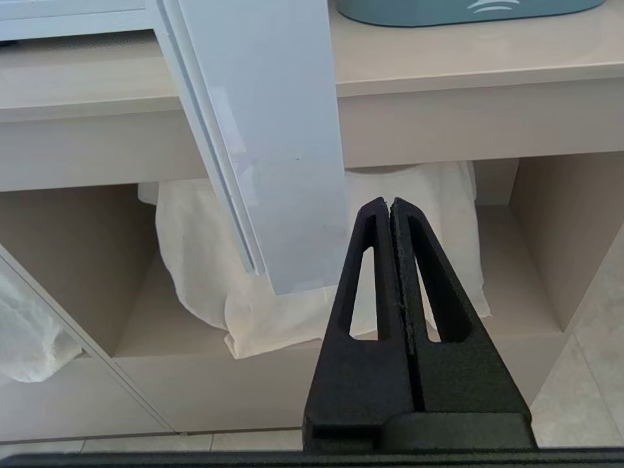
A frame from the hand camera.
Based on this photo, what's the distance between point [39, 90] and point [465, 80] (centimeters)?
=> ~41.8 cm
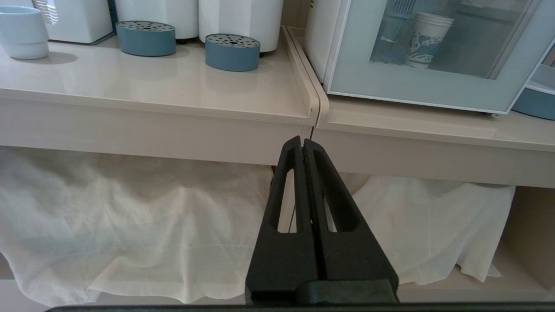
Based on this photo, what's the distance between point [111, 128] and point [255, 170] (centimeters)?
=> ~38.1 cm
